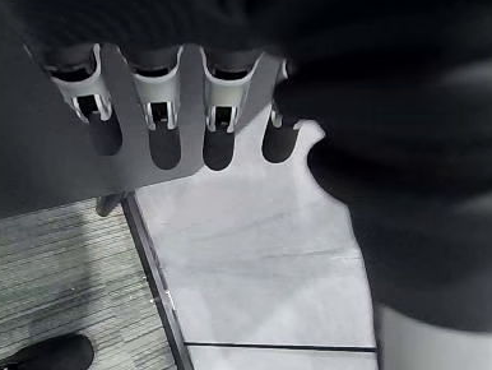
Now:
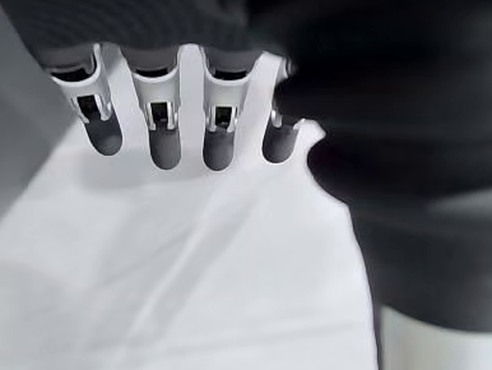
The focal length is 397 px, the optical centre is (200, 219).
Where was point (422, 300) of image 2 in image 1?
on the gripper
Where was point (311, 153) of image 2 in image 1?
on the gripper
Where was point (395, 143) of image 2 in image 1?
on the gripper
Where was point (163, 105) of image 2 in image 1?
on the gripper
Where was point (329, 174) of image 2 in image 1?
on the gripper
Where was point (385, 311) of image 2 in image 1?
on the gripper
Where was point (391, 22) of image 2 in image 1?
on the gripper
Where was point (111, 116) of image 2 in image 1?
on the gripper
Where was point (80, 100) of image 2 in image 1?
on the gripper
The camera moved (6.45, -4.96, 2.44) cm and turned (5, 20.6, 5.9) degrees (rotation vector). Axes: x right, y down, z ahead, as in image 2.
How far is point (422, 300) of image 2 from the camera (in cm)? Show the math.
Match in image 1: it moves with the camera, so can't triangulate
Depth by eye ≈ 7.2 cm
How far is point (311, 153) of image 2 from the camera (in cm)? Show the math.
Match in image 1: it moves with the camera, so can't triangulate
Depth by eye ≈ 8.0 cm
